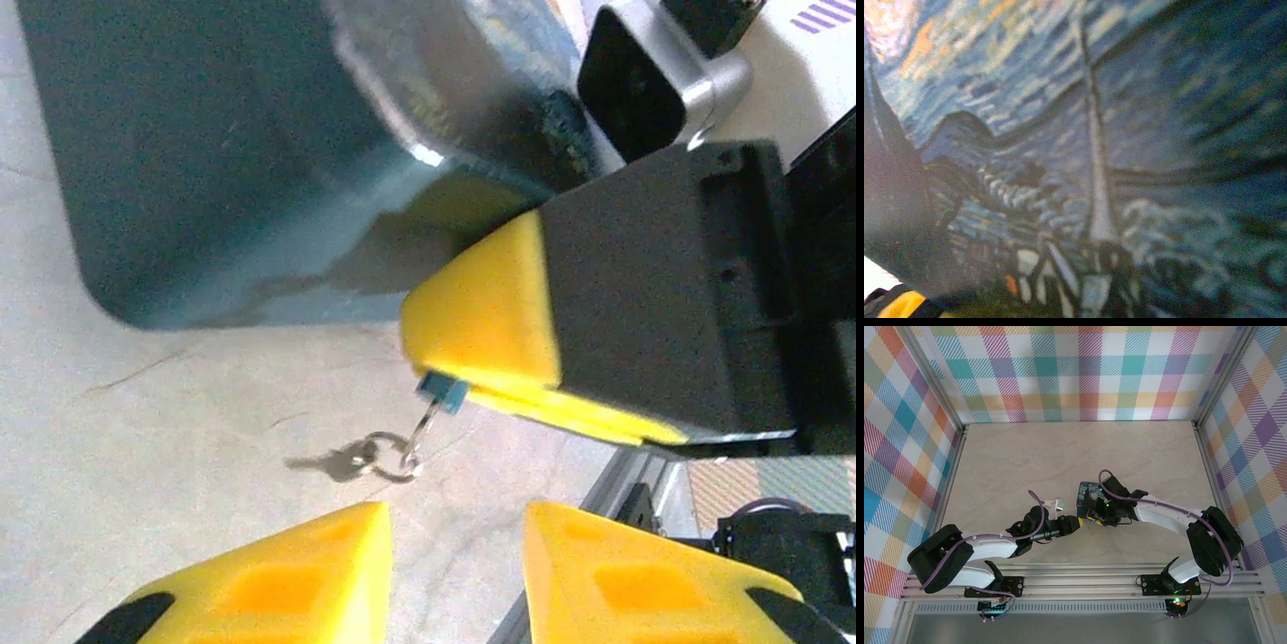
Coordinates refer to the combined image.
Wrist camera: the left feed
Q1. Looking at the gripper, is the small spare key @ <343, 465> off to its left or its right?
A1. left

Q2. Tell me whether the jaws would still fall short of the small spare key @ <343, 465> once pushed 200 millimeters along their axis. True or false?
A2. false

